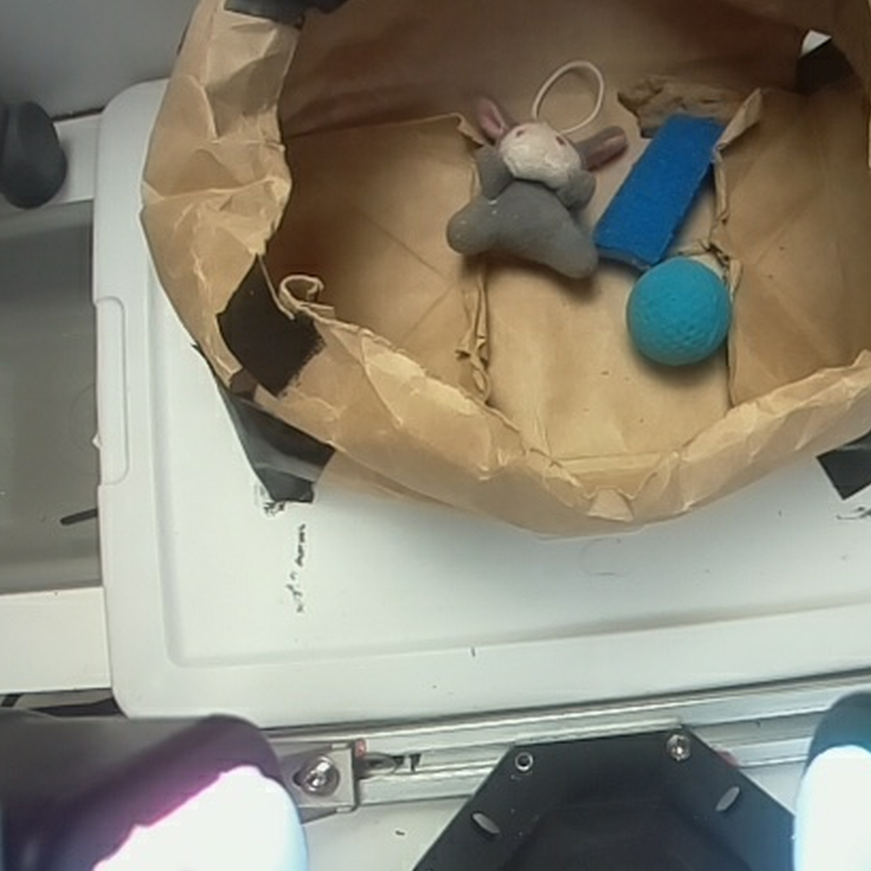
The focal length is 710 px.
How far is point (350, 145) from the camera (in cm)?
30.0
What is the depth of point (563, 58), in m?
0.30
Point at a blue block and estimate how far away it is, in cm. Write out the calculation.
Pixel: (648, 209)
Edge pixels: (630, 172), (691, 205)
Span in the image = √((691 - 630)² + (205 - 172)²) = 69 px
Physical span ≈ 2.9 cm
Depth = focal length × physical span / span in the image = 710 × 2.9 / 69 = 29.8 cm
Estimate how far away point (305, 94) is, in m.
0.29
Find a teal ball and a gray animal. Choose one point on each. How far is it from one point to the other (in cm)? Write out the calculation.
Teal ball: at (680, 301), depth ≈ 26.6 cm
Gray animal: at (535, 173), depth ≈ 26.7 cm
Offset in the image plane ≈ 7.4 cm
Depth offset = 26.7 - 26.6 = 0.1 cm
Straight-line distance = √(offset in the image plane² + depth offset²) = √(7.4² + 0.1²) = 7.4 cm
